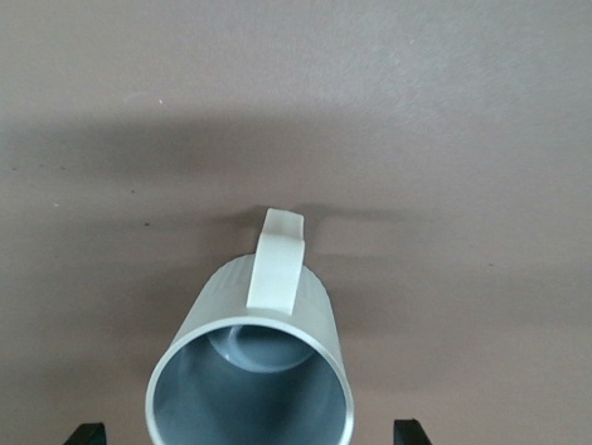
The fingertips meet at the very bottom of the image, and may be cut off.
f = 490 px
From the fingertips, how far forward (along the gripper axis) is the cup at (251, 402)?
91 mm ahead.
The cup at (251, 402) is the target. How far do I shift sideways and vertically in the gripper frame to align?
You'd move 6 mm to the left and 32 mm down.
